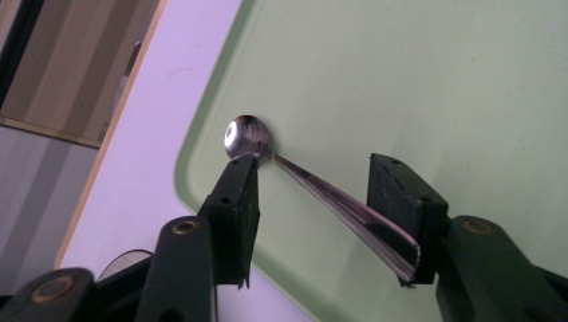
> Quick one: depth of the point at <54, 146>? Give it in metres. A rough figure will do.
1.14 metres
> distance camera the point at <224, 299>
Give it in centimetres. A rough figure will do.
19 centimetres
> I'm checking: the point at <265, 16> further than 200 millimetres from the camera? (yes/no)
yes
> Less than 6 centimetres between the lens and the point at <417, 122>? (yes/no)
no
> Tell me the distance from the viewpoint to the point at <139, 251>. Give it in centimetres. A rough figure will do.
22 centimetres
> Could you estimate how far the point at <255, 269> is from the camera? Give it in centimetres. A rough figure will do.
17 centimetres
